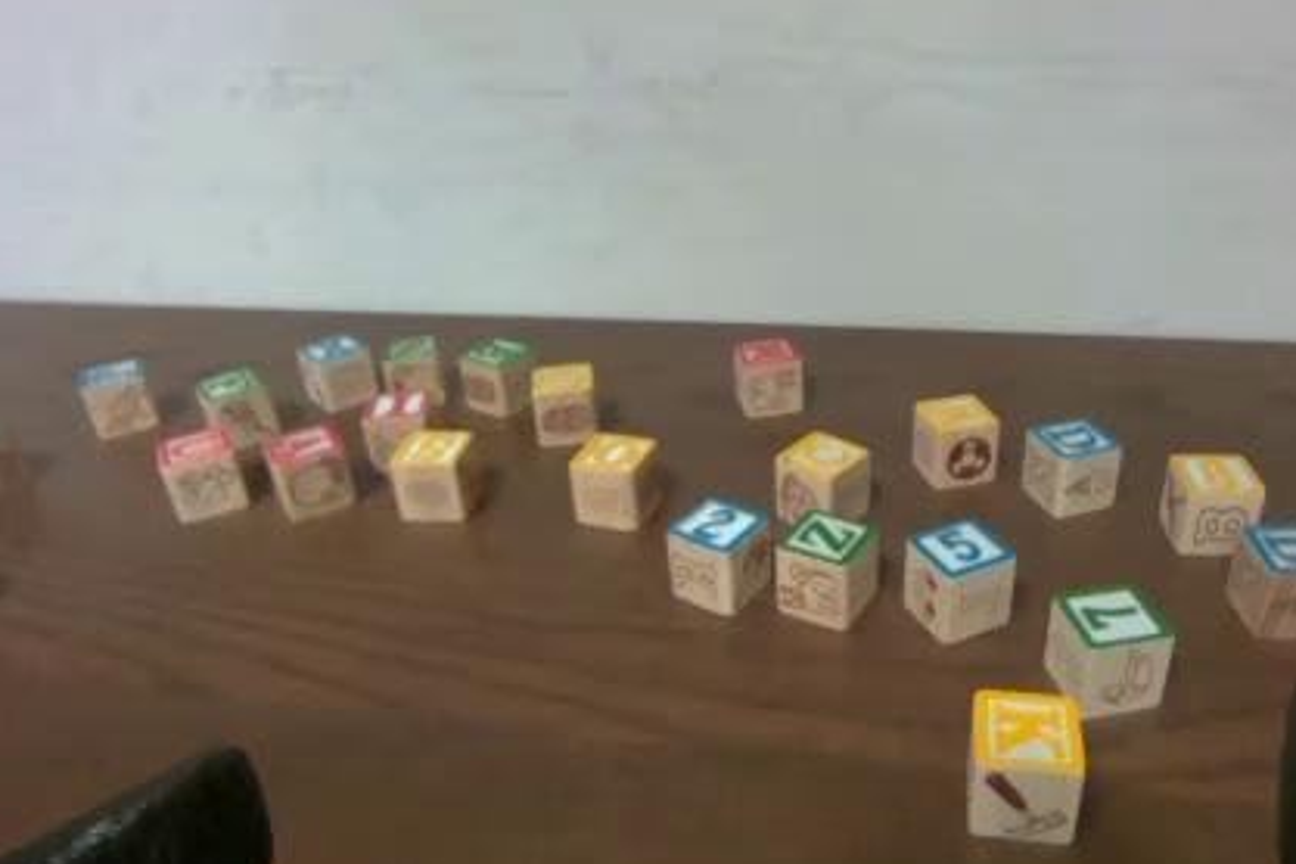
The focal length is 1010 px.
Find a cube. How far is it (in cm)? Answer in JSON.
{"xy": [1111, 641], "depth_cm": 32.4}
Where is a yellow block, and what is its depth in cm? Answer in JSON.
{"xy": [1027, 735], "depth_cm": 29.1}
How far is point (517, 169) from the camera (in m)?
0.61
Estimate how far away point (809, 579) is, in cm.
37.6
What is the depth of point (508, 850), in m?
0.30
